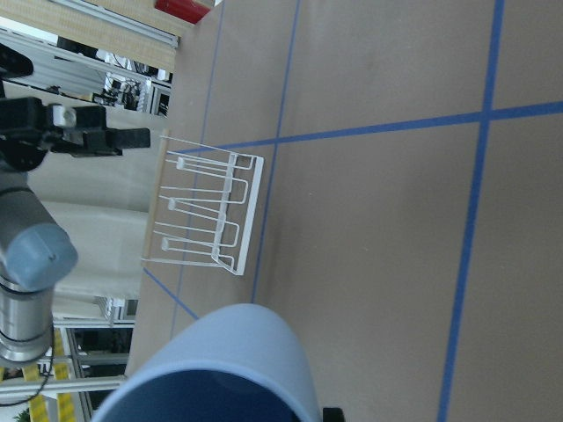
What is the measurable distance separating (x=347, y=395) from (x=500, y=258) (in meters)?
0.258

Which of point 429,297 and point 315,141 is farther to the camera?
point 315,141

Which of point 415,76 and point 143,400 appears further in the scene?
point 415,76

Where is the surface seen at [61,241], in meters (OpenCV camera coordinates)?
(-0.256, 0.037, 0.470)

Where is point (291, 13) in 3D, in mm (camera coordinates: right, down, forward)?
(18, -350, 724)

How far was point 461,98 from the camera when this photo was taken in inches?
15.96

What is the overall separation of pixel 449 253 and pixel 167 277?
2.721 ft

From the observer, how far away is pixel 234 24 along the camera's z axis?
0.929 metres

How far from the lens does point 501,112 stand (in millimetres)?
365

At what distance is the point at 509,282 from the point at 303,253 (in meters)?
0.320

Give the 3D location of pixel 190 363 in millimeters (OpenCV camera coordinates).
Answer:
(-28, 47, 122)

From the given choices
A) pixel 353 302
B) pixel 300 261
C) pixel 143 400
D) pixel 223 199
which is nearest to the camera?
pixel 143 400

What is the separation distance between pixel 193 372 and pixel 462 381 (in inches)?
11.20

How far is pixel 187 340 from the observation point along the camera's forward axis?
13.8 centimetres

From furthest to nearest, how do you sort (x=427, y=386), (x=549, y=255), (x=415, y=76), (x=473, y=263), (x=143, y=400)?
(x=415, y=76), (x=427, y=386), (x=473, y=263), (x=549, y=255), (x=143, y=400)

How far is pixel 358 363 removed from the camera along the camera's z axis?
0.486m

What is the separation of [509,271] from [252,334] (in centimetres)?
28.1

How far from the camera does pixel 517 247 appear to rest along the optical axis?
33.7 cm

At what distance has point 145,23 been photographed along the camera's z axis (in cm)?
131.4

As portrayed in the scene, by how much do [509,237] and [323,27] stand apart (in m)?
0.447

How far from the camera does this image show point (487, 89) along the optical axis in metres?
0.380

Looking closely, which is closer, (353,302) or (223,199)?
(353,302)

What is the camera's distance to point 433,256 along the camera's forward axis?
413mm
